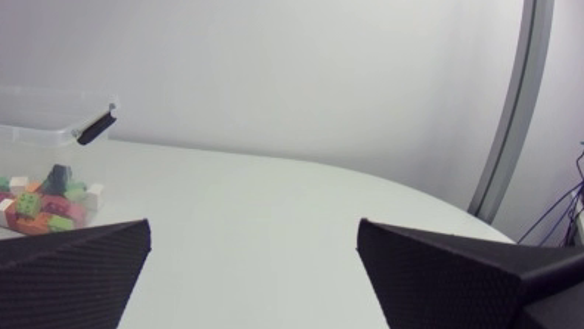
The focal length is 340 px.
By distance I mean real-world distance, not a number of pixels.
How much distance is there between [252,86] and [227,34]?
5.09 inches

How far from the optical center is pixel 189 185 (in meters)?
0.604

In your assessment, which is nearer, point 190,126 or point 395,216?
point 395,216

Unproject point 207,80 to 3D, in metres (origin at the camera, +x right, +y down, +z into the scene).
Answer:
(-0.187, -0.187, 0.713)

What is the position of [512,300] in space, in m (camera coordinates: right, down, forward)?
(0.037, 0.023, 0.044)

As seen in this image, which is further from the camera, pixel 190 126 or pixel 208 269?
pixel 190 126

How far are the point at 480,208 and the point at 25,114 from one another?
929 millimetres

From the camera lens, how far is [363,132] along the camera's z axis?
815mm

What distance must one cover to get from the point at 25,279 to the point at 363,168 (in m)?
0.850

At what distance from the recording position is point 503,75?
80.0cm

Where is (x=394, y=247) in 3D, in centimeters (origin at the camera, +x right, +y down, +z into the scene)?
(2.8, 2.2, 8.5)

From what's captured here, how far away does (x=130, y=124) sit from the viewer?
73.0 cm

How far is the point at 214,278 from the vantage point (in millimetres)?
402

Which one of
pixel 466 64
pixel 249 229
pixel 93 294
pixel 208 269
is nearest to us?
pixel 93 294

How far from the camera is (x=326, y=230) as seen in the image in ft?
1.787

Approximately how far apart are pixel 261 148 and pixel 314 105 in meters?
0.162

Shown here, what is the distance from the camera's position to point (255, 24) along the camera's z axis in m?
0.675

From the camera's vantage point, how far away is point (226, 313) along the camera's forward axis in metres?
0.353

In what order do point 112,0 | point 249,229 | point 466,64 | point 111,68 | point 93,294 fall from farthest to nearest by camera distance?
point 466,64, point 111,68, point 112,0, point 249,229, point 93,294

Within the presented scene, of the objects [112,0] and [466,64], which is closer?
[112,0]

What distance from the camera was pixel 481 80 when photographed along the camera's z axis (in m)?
0.797

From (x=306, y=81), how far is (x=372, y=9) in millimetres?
230

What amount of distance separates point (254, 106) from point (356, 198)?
30.6cm
